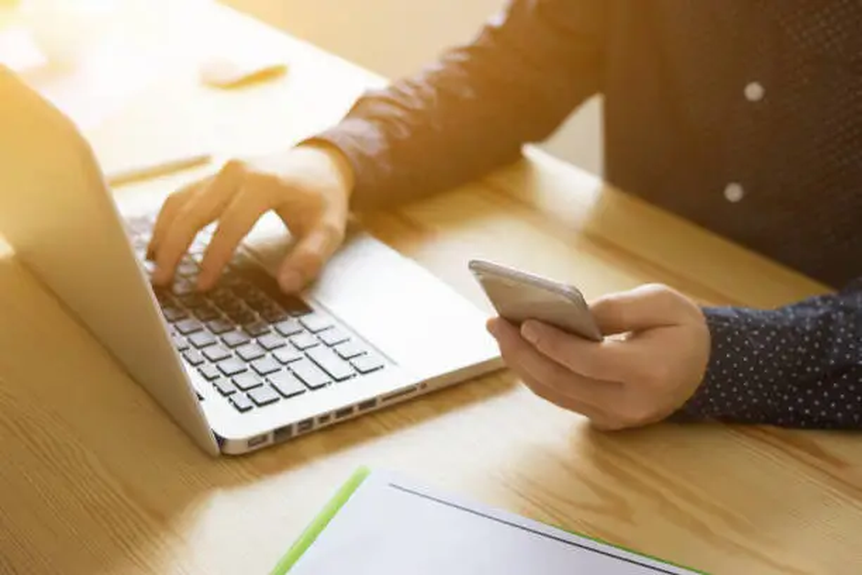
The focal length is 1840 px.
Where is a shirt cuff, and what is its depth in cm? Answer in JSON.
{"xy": [726, 374], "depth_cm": 131.9}
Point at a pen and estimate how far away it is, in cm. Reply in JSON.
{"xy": [157, 169], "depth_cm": 168.9}
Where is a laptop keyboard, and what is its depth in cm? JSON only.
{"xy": [254, 333], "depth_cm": 137.3}
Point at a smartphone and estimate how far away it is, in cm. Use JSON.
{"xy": [535, 299], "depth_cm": 124.2}
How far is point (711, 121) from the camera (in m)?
1.710
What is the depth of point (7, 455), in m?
1.259
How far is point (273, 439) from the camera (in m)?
1.267
